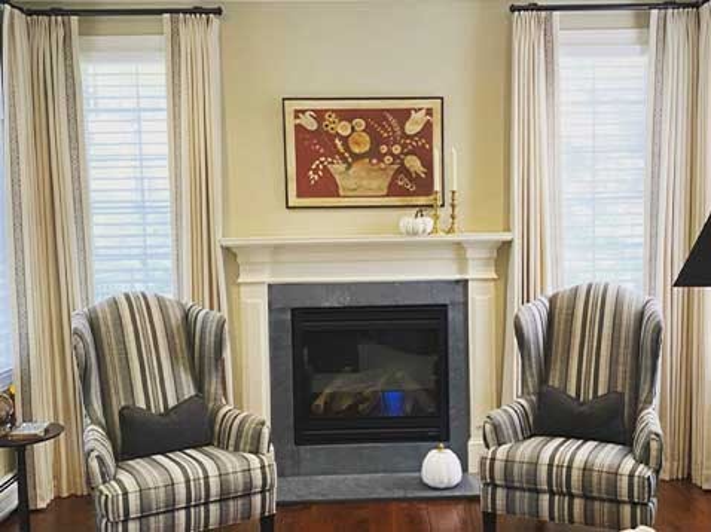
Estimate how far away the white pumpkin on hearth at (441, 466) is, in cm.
360.7
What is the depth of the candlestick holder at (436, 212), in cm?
381.8
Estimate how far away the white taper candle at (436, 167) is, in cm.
381.1
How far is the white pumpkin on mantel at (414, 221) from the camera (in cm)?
369.3
